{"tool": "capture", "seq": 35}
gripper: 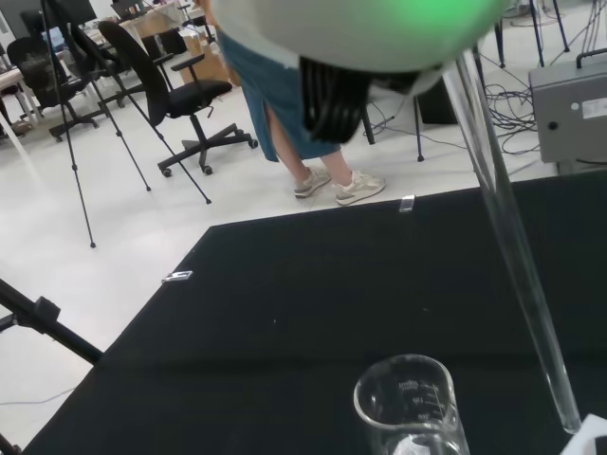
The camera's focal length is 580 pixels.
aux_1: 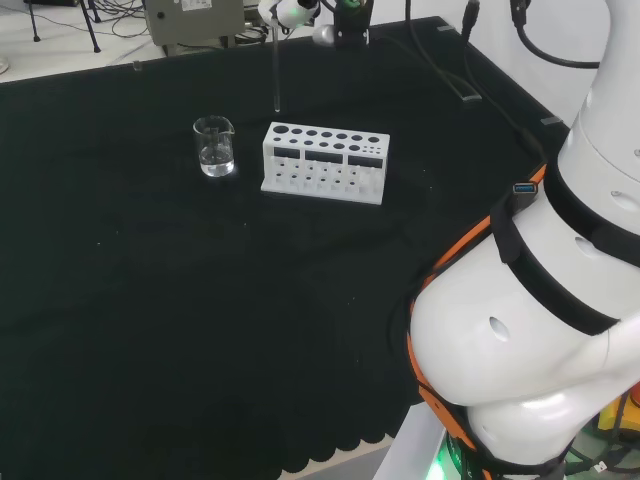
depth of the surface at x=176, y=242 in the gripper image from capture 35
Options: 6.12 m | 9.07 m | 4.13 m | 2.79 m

2.79 m

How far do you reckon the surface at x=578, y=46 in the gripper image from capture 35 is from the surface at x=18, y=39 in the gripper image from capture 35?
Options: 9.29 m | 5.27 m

5.27 m

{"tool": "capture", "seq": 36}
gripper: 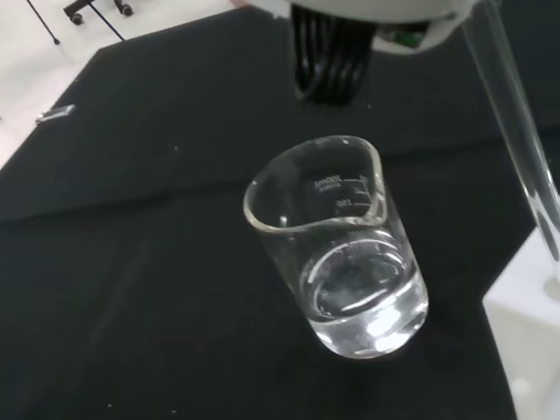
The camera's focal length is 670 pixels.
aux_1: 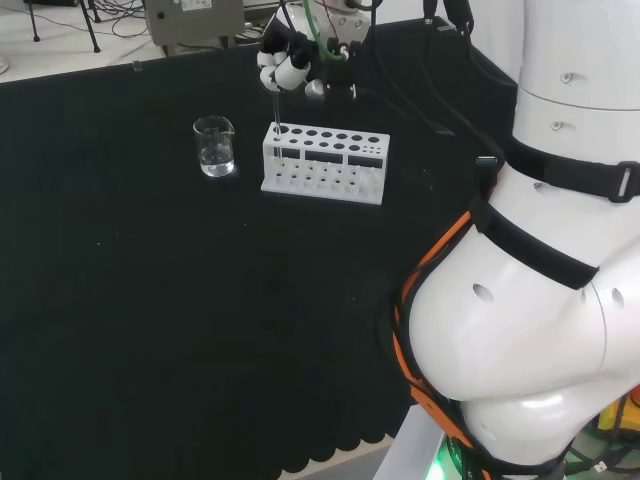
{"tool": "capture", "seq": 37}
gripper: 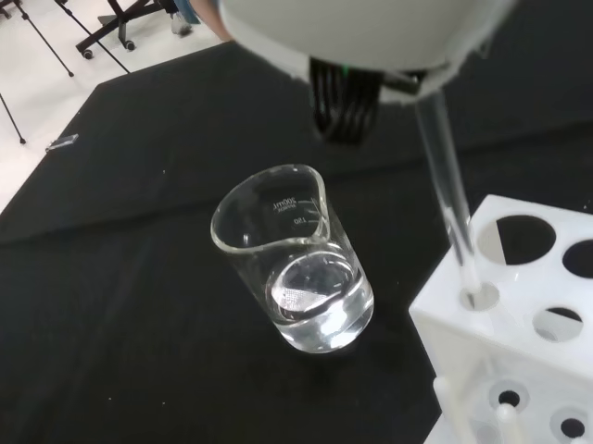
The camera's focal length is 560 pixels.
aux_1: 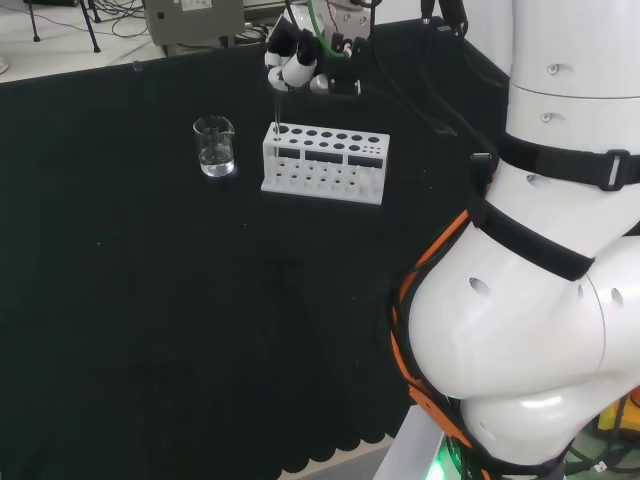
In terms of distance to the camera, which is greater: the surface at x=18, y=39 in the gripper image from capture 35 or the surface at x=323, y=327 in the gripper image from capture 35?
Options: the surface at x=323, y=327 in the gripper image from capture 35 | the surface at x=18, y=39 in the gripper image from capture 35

the surface at x=18, y=39 in the gripper image from capture 35

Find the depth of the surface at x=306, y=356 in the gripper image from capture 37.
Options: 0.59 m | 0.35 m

0.35 m

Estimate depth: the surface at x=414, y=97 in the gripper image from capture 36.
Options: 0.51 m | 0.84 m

0.51 m

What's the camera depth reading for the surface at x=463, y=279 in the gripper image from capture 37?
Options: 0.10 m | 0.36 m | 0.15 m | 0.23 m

0.23 m

